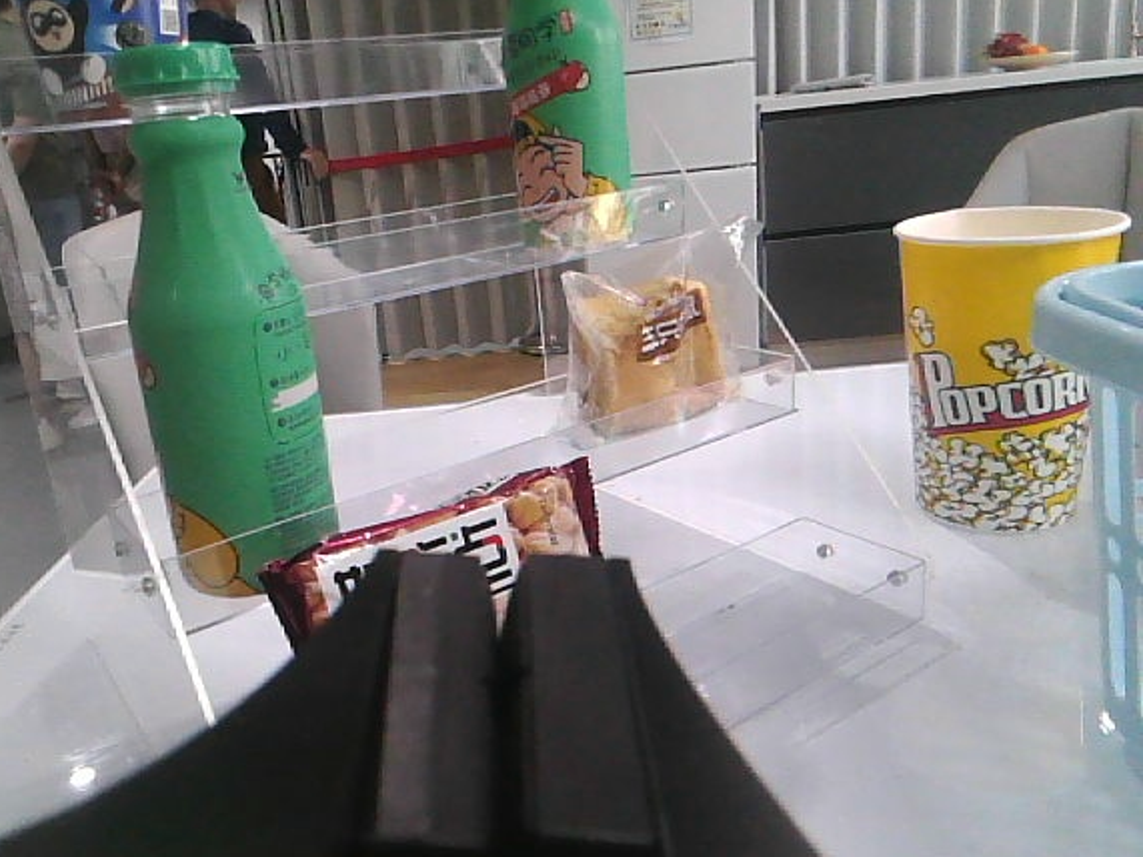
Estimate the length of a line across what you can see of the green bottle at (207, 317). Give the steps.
Actual span ≈ 6.4 cm
Edges: (131, 332), (304, 300)
Span in pixels = √((304 - 131)² + (332 - 300)²) = 176 px
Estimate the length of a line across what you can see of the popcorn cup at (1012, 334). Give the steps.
Actual span ≈ 20.0 cm
Edges: (1012, 207), (1012, 531)
Span in pixels = 531 - 207 = 324 px
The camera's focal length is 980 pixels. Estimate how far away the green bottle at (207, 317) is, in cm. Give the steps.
Distance = focal length × actual span / span in pixels = 980 × 6.4 / 176 = 35.6 cm
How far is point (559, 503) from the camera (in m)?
0.403
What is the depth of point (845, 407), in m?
0.826
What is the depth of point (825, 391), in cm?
87.0
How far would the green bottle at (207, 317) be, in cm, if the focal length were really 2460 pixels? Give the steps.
Distance = focal length × actual span / span in pixels = 2460 × 6.4 / 176 = 89.5 cm
